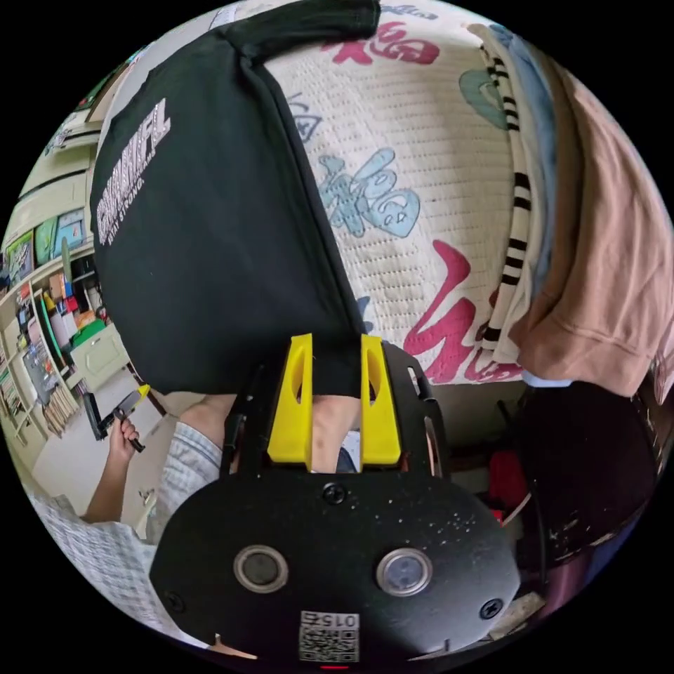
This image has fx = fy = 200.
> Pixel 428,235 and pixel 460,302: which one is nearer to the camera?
Pixel 428,235.
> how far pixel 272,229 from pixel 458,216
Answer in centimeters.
About 21.1 cm apart.
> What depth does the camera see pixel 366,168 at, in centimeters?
Pixel 366,168 sits about 15.9 cm away.
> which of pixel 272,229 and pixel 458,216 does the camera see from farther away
Pixel 272,229 is the farther one.
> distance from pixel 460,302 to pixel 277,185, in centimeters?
Roughly 25.7 cm.
